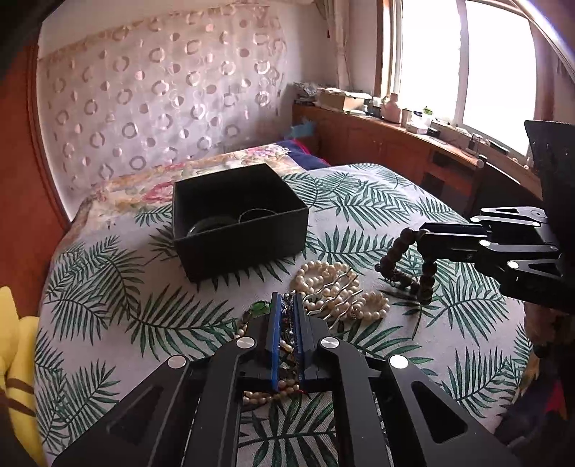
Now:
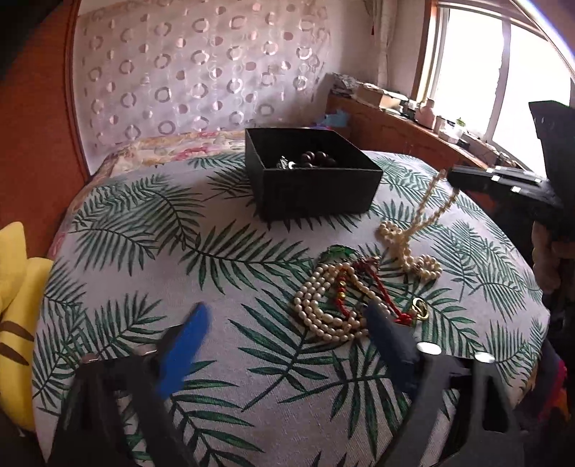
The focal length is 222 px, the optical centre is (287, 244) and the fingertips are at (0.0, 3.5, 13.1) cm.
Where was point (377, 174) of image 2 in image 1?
[303, 213]
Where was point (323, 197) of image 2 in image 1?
[244, 251]
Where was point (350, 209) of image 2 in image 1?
[280, 254]
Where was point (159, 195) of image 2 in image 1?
[110, 262]
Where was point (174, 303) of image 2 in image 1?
[124, 369]
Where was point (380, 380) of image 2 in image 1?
[302, 438]
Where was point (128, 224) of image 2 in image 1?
[87, 294]
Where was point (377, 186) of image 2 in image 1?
[307, 223]
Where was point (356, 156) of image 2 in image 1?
[285, 194]
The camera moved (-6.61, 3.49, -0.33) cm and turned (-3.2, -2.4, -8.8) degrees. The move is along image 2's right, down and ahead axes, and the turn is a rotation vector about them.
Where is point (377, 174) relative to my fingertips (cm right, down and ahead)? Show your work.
Match in image 1: (303, 213)
Lens distortion: too large to triangulate
Depth by eye: about 20.5 cm
Right of the camera: about 9.2 cm
Down from the camera: about -7.1 cm
From the fingertips = (right, down, depth) - fingertips = (9.2, -7.1, 20.5) - (0.0, 3.5, 13.1) = (9.2, -10.6, 7.4) cm
Is that point where the fingertips would close? no
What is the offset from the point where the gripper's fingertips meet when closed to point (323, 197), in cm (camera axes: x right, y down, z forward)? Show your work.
Match in image 1: (244, 251)
Lens distortion: small
With the camera's turn undone = (244, 251) rotated by (3.2, 2.4, 8.8) degrees = (254, 233)
Disparity in x = 254 - 323 = -69 px
Pixels from centre = 254 - 287 = -33 px
Depth = (focal length * move right - pixels from centre * move ahead) / disparity = (222 * (-6.61) - (-33) * (-0.33)) / (-69) = (-1467.42 - 10.89) / (-69) = -1478.31 / (-69) = 21.4 cm
Right of the camera: about 3.6 cm
Down from the camera: about -4.7 cm
From the fingertips = (right, down, depth) - fingertips = (3.6, -4.7, 21.4) - (0.0, 3.5, 13.1) = (3.6, -8.2, 8.3) cm
Is that point where the fingertips would close? no
